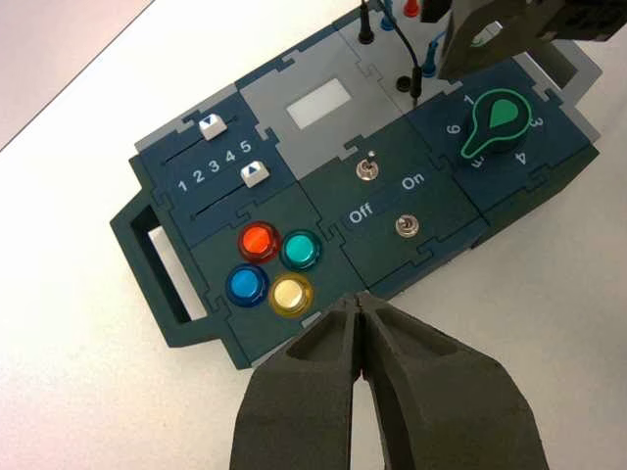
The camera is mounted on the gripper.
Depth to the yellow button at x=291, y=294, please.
305 millimeters.
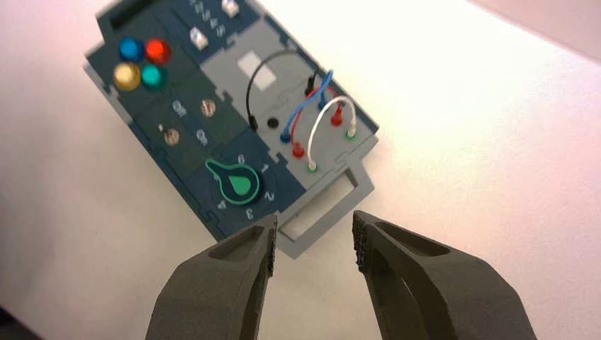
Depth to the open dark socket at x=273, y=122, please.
346 millimeters.
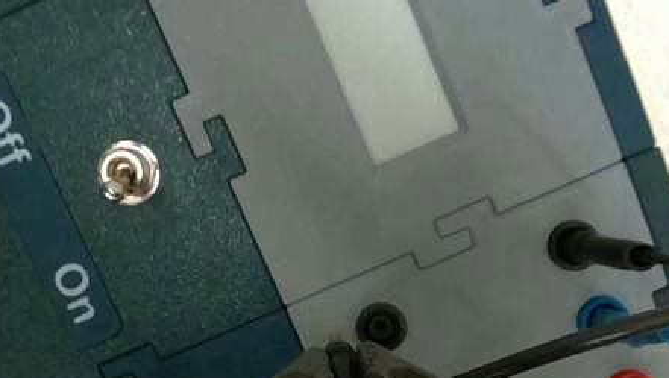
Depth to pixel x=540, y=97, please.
177 millimeters.
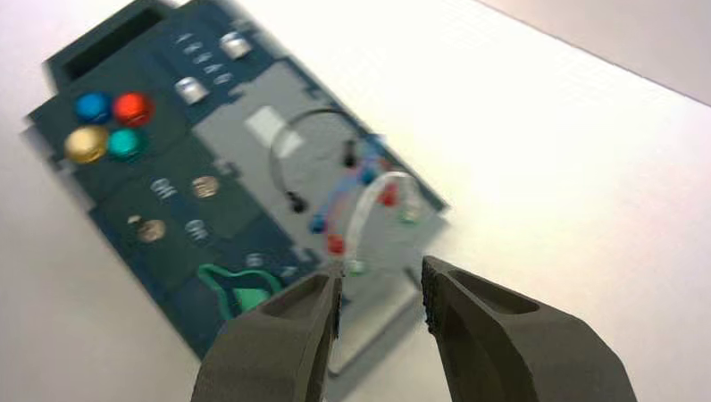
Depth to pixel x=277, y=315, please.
89 millimeters.
